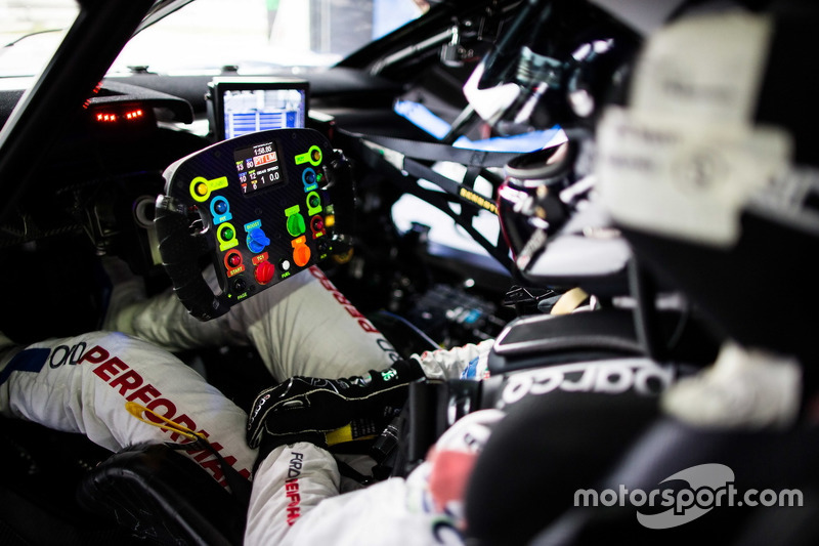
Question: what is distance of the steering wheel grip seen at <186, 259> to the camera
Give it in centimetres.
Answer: 82.0 centimetres

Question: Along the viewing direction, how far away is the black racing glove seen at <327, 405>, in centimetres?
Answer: 80.7 centimetres

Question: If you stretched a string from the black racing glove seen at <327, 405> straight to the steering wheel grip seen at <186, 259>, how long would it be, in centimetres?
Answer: 23.0 centimetres

